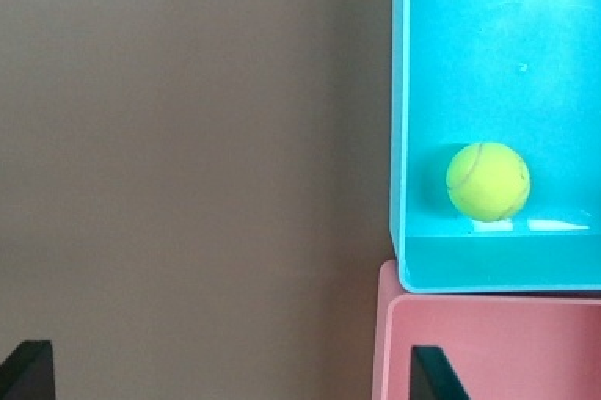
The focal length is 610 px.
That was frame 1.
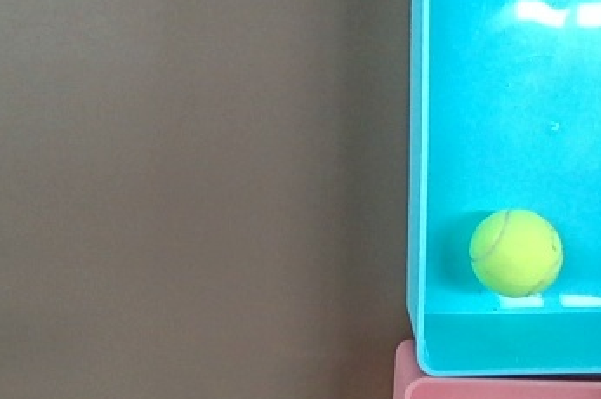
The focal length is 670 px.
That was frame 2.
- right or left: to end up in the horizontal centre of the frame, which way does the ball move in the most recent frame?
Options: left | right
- left
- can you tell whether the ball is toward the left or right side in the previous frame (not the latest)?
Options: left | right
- right
